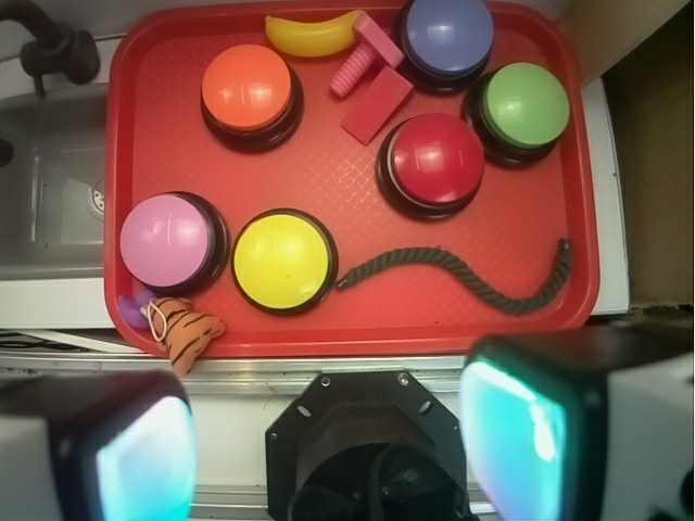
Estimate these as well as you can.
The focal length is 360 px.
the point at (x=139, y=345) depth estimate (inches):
11.2
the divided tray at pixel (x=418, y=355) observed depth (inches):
no divided tray in view
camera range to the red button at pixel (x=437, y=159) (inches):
10.7
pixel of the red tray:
(x=326, y=175)
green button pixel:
(x=527, y=106)
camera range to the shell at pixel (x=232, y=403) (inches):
can't see any shell
